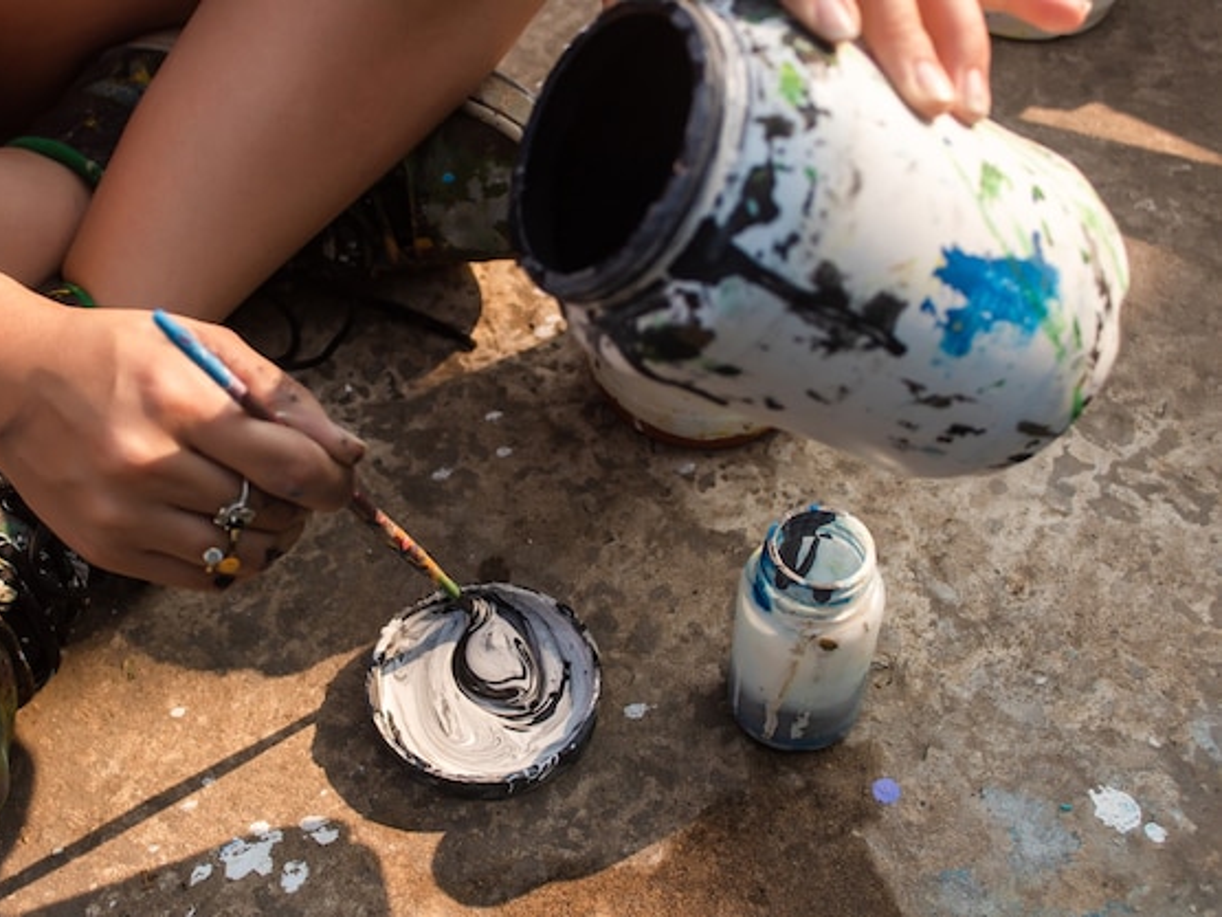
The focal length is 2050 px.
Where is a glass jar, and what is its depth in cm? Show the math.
Pixel: (805, 630)
Edge pixels: (785, 748), (827, 509)
Size in the image = √((827 - 785)² + (748 - 509)²) = 243 px
Actual size ≈ 9.2 cm
Distance = focal length × actual size / size in the image = 2050 × 9.2 / 243 = 77.6 cm
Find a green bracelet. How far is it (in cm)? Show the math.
Pixel: (62, 157)
Edge pixels: (16, 137), (102, 174)
Size in the image = √((102 - 16)² + (174 - 137)²) = 94 px
Actual size ≈ 4.1 cm
Distance = focal length × actual size / size in the image = 2050 × 4.1 / 94 = 89.4 cm
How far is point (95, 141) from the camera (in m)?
0.904
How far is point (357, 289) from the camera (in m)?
0.969
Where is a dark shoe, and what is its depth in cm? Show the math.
Pixel: (385, 218)
Edge pixels: (42, 117), (508, 205)
Size in the image = √((508 - 42)² + (205 - 117)²) = 474 px
Actual size ≈ 21.0 cm
Distance = focal length × actual size / size in the image = 2050 × 21.0 / 474 = 90.8 cm
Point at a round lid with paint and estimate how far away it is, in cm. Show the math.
Pixel: (486, 689)
Edge pixels: (368, 693), (598, 685)
Size in the image = √((598 - 368)² + (693 - 685)²) = 230 px
Actual size ≈ 9.4 cm
Distance = focal length × actual size / size in the image = 2050 × 9.4 / 230 = 83.8 cm
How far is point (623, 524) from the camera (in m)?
0.890
